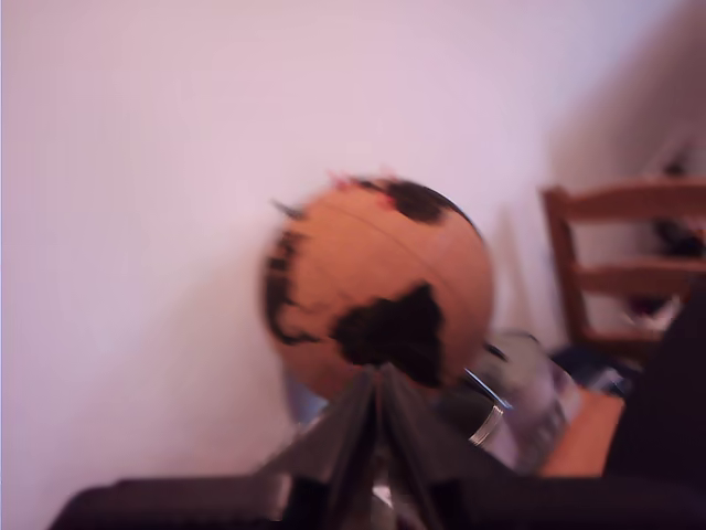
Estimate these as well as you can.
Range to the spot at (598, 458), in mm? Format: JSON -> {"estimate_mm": 605}
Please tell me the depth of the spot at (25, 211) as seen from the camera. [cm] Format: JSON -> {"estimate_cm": 48.9}
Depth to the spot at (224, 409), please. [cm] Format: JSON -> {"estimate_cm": 59.6}
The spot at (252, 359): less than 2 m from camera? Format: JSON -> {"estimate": true}
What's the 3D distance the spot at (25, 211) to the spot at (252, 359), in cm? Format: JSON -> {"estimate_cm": 28.7}
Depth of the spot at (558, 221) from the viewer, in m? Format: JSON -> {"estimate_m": 0.811}
